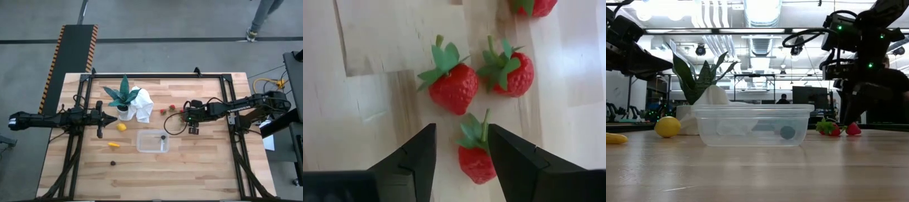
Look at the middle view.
Aligning the claw with the strawberries located at (453, 87) in the tool frame takes 0.8 cm to the left and 2.5 cm up.
The lateral move that lines the hand up with the strawberry located at (476, 160) is 0.7 cm to the right.
The along-axis distance from the fingertips to the strawberries located at (453, 87) works out to 0.9 cm.
In the eye-in-hand camera, the up/down gap between the gripper's aim and the strawberry located at (476, 160) is 2.3 cm down.
